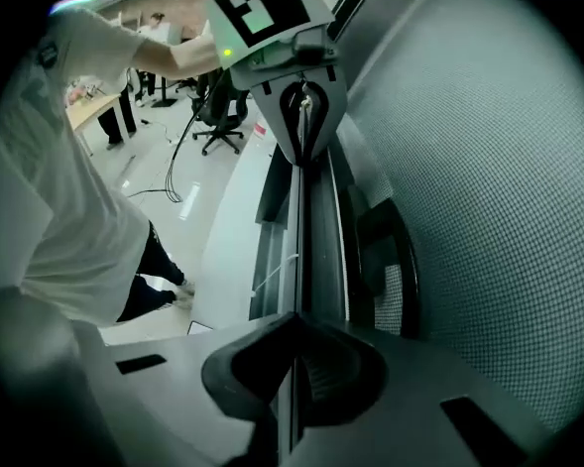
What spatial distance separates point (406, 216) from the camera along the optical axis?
0.436 ft

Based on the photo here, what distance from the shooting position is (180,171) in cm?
213.1

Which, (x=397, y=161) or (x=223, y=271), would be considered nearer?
(x=397, y=161)

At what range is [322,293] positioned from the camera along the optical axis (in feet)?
0.382

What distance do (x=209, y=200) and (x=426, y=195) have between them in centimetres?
229.1

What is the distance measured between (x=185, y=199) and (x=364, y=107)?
8.068ft

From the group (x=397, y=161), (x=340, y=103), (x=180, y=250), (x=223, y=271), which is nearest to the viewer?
(x=340, y=103)

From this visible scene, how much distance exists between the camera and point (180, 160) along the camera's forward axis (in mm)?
2200

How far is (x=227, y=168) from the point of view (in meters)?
2.137

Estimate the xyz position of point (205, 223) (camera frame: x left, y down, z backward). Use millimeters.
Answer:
(1138, -135, -1837)

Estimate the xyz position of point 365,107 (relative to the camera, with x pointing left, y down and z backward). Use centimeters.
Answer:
(-15.3, -27.1, -24.6)

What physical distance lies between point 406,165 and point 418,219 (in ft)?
0.242

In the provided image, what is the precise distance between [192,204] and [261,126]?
153.1 centimetres

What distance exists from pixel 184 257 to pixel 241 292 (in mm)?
1410

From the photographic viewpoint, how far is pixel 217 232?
2.923ft

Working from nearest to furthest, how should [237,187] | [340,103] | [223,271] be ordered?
[340,103] → [223,271] → [237,187]

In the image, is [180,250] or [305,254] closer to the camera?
[305,254]

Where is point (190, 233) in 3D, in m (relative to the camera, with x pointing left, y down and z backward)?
(1.342, -0.007, -1.792)

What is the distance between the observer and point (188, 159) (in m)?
2.208

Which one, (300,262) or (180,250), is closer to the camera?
(300,262)

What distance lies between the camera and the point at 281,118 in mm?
130

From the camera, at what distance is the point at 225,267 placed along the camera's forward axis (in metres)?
0.812

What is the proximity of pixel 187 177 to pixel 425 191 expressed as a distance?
281.4cm
